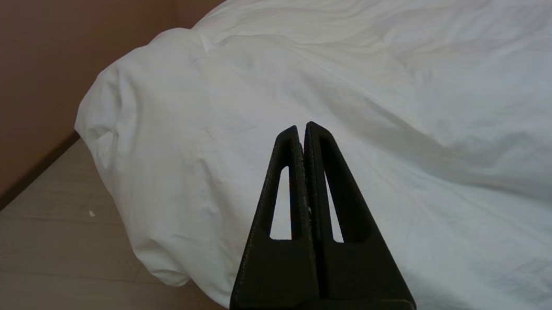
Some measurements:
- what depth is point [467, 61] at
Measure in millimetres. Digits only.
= 515
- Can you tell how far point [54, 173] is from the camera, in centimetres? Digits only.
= 127.5
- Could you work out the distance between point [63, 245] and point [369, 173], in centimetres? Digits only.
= 95.8
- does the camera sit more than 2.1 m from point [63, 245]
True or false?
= false
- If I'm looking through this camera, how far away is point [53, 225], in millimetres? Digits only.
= 1051
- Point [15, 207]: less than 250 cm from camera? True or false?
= true
